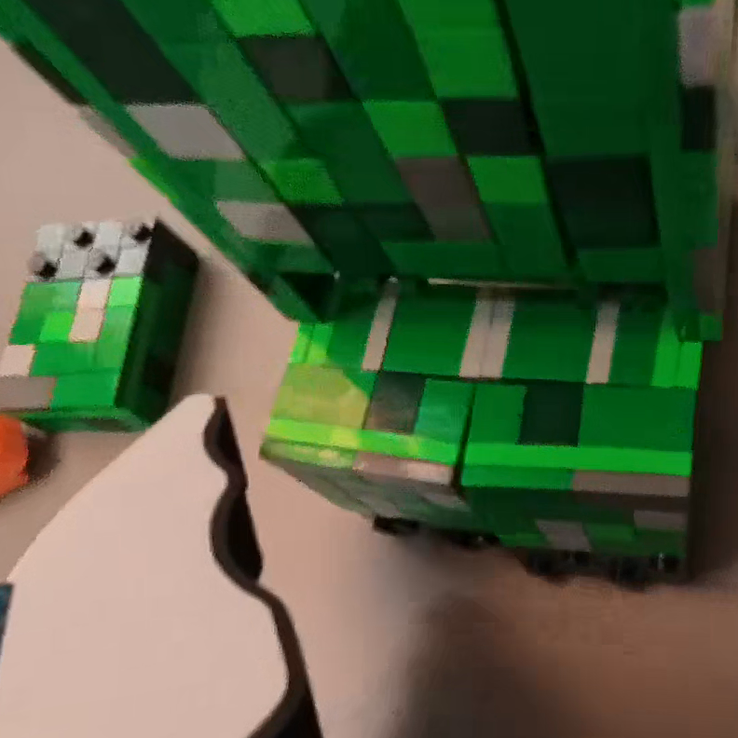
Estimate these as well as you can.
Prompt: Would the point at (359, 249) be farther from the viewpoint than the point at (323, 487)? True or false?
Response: False.

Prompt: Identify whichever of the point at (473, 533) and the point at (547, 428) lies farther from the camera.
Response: The point at (473, 533).

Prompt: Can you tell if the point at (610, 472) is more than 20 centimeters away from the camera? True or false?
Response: False.

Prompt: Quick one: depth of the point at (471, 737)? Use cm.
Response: 13.6 centimeters.

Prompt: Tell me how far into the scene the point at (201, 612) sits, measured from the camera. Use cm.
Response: 8.4 centimeters.

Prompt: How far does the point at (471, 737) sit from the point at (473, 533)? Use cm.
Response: 3.9 centimeters.

